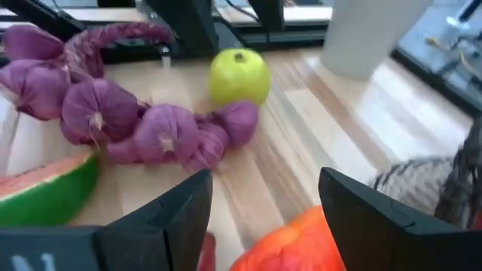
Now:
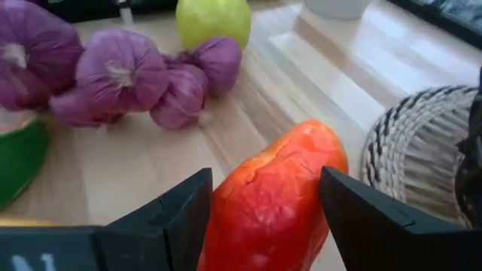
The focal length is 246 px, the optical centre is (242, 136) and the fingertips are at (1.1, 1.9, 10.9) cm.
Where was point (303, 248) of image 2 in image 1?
out of view
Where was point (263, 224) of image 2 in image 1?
out of view
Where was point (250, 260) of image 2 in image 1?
out of view
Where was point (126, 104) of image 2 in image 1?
[165, 159]
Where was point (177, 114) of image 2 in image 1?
[201, 165]
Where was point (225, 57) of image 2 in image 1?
[245, 120]
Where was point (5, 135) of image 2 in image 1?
[73, 171]
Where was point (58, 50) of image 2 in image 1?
[124, 116]
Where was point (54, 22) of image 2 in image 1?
[124, 96]
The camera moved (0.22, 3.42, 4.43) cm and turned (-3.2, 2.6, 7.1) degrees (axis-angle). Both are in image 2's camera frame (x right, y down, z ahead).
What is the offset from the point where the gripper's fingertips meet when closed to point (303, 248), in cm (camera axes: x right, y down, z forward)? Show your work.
In image 1: out of view, so can't triangulate
Estimated depth ≈ 10.0 cm
Right of the camera = (x − centre x) × depth / focal length = (303 − 242) × 10.0 / 246 = 2.5 cm
Down from the camera = (y − centre y) × depth / focal length = (248 − 136) × 10.0 / 246 = 4.6 cm
Offset = (right, down, depth) − fingertips = (2.5, 4.6, 10.0) − (1.1, 1.9, 10.9) = (1.4, 2.7, -0.9) cm
If I closed now, would that point be between the fingertips? no
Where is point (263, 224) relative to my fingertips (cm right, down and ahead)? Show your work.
In image 1: out of view, so can't triangulate
Estimated depth ≈ 9.5 cm
Right of the camera = (x − centre x) × depth / focal length = (263 − 242) × 9.5 / 246 = 0.8 cm
Down from the camera = (y − centre y) × depth / focal length = (224 − 136) × 9.5 / 246 = 3.4 cm
Offset = (right, down, depth) − fingertips = (0.8, 3.4, 9.5) − (1.1, 1.9, 10.9) = (-0.3, 1.5, -1.4) cm
If I closed now, would that point be between the fingertips? yes
